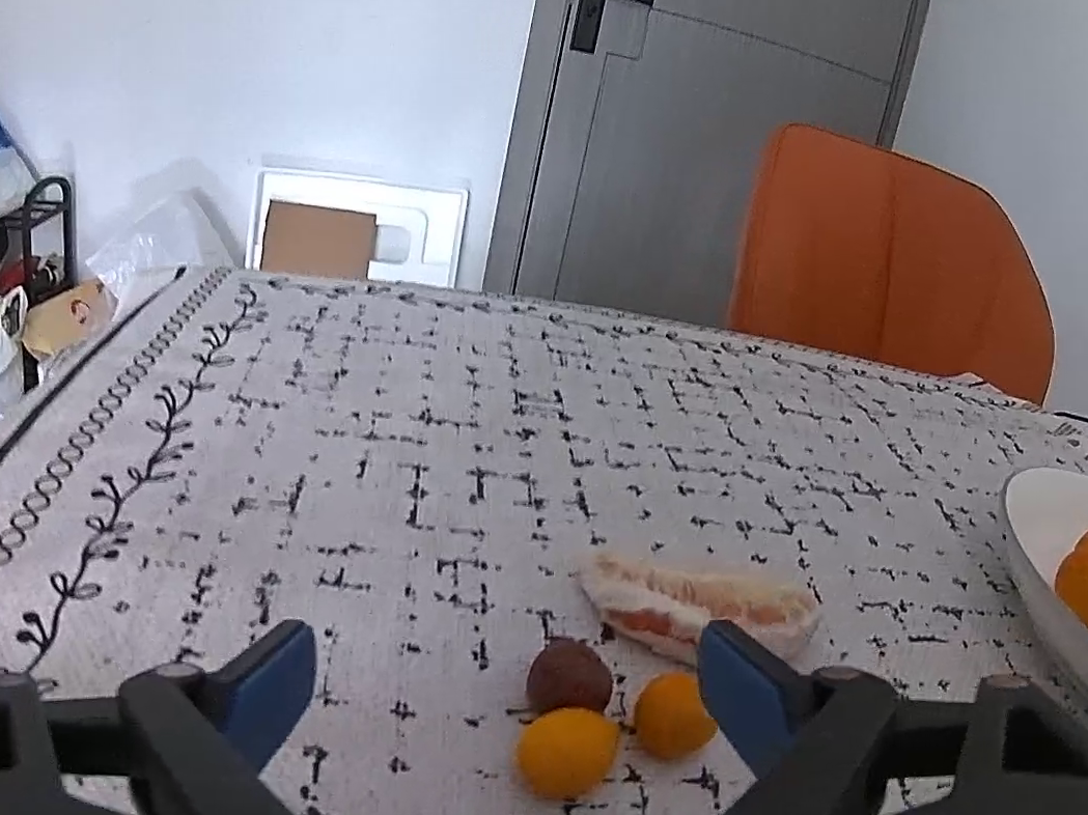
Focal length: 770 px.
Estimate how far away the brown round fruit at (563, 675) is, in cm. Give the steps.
Real size ~ 2.3 cm
Opposite edges: (528, 676), (611, 674)
Size in the image = sqrt((611 - 528)**2 + (676 - 674)**2) = 83 px
Distance = focal length * real size / size in the image = 770 * 2.3 / 83 = 21.3 cm
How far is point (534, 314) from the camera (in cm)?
47.3
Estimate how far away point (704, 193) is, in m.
1.61
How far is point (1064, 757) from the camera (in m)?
0.07
